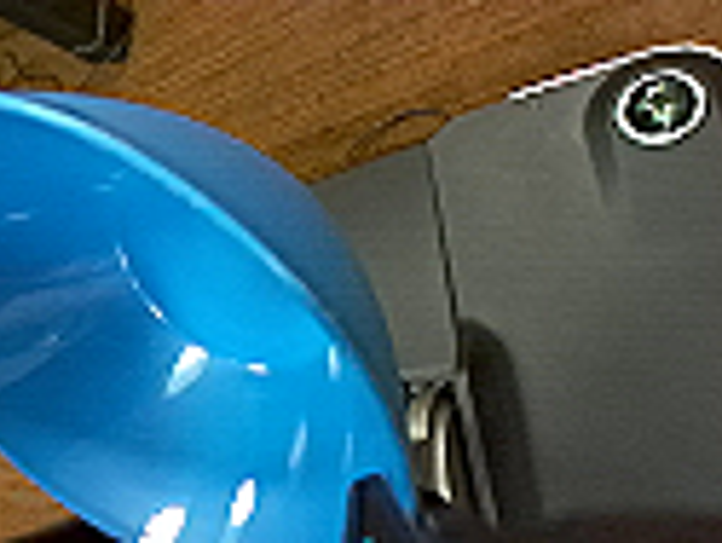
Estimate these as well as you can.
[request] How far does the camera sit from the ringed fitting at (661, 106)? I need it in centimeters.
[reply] 40.3 centimeters
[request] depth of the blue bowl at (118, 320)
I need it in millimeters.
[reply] 188 millimeters
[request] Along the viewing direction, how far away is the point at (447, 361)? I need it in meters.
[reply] 0.458 meters
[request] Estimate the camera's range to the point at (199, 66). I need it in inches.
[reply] 33.6 inches
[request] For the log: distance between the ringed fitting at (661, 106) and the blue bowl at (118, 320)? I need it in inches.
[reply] 15.8 inches
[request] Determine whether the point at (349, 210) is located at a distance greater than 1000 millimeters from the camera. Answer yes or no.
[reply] no
